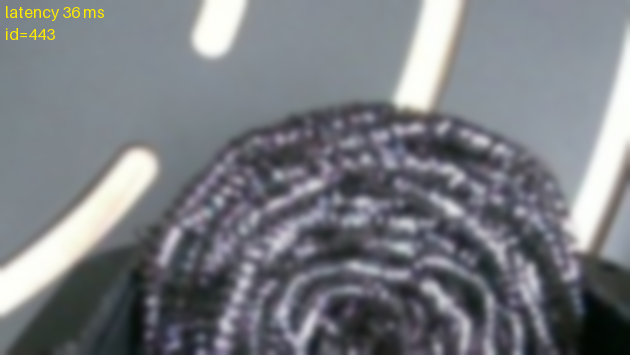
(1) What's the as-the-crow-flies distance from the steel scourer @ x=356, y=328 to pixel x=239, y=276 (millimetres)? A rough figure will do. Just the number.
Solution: 16
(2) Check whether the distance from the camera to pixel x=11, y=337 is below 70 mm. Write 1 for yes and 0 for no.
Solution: 0
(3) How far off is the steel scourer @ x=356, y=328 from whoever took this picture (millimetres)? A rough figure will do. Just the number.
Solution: 80
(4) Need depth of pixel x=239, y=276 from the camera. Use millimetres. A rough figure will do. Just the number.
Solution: 81
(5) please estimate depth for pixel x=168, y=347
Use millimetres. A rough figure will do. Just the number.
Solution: 82
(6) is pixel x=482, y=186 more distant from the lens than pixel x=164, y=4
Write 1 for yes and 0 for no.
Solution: 0
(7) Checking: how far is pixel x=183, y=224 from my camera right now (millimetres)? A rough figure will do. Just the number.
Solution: 83
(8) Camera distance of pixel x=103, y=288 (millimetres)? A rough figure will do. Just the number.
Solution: 82
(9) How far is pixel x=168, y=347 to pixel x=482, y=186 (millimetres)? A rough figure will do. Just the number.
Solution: 44
